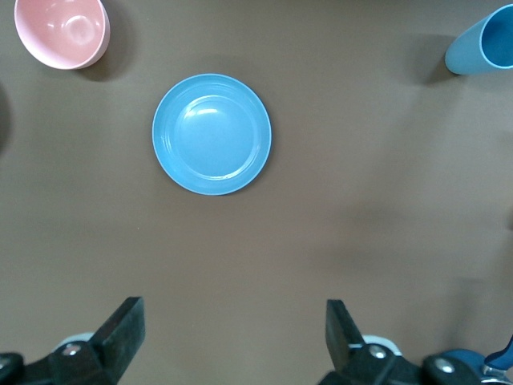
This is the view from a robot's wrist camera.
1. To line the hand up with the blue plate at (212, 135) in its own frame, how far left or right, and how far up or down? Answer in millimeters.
left: 64 millimeters and up: 117 millimeters
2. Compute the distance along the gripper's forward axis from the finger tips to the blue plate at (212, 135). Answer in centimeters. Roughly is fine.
39 centimeters
